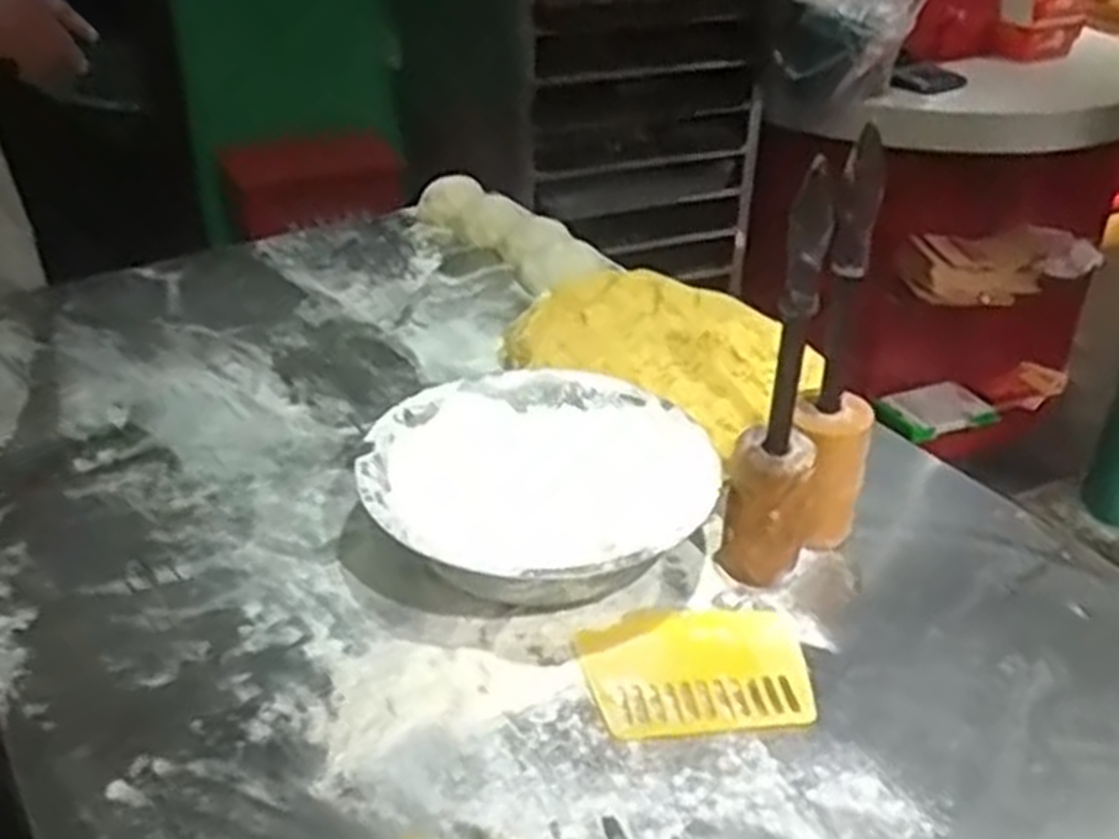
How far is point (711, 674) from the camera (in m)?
0.791
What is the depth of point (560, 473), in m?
0.869
